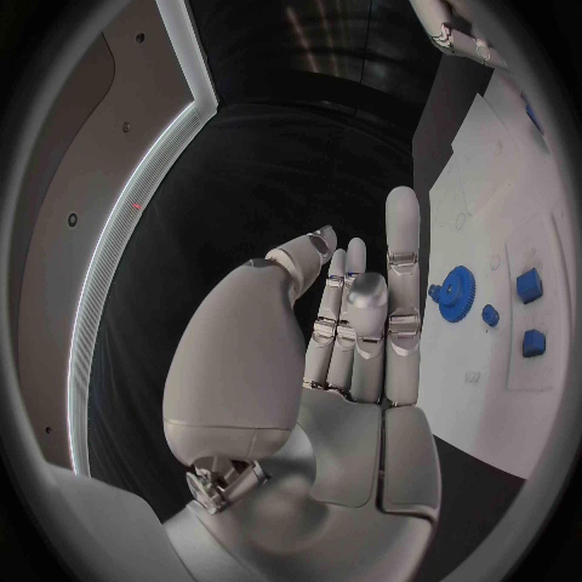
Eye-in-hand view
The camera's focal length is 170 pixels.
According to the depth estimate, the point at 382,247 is 58 centimetres from the camera.
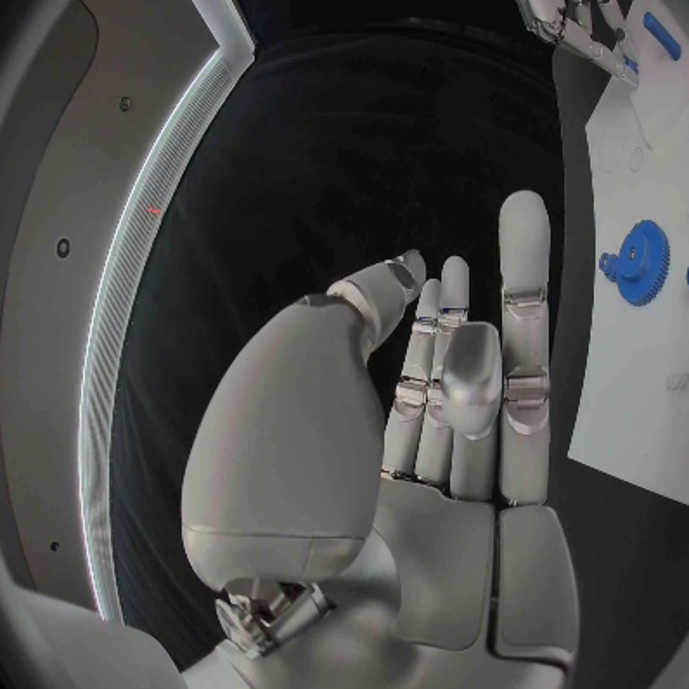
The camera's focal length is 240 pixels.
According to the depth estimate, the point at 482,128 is 50 centimetres from the camera.
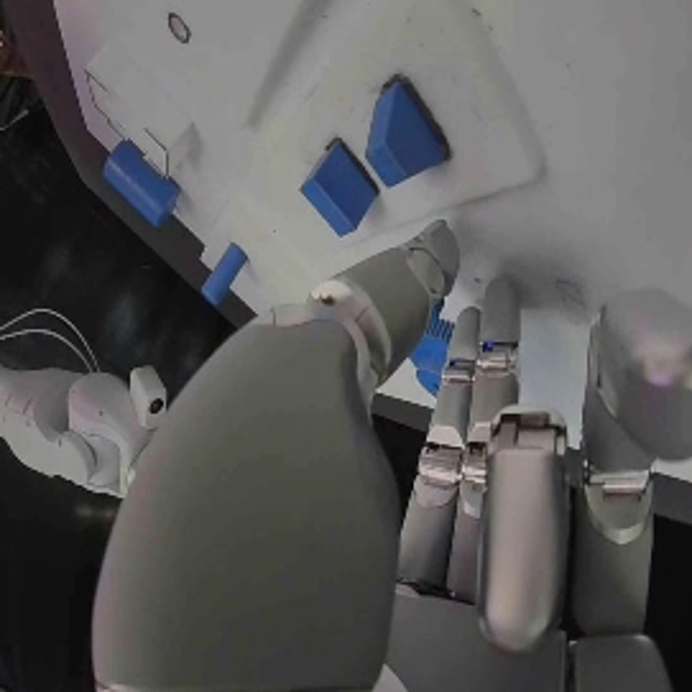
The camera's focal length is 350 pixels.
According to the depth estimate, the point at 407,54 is 8 centimetres from the camera.
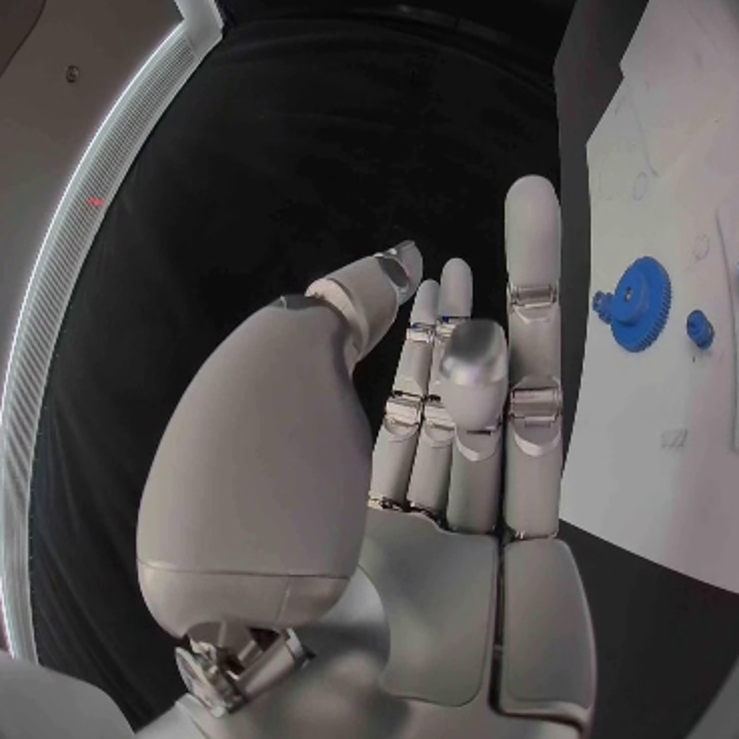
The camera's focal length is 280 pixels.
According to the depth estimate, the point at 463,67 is 62 centimetres from the camera.
